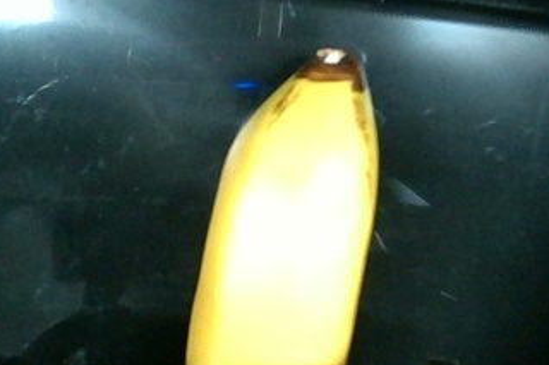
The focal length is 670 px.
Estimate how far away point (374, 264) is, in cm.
17.4
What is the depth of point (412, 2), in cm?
16.5
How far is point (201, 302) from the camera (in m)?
0.145
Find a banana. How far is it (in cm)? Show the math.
Position in the image: (283, 309)
Edge pixels: (196, 292), (357, 306)
Size in the image = √((357 - 196)² + (306 - 292)²) = 162 px
Actual size ≈ 3.5 cm
Depth = focal length × actual size / size in the image = 670 × 3.5 / 162 = 14.5 cm
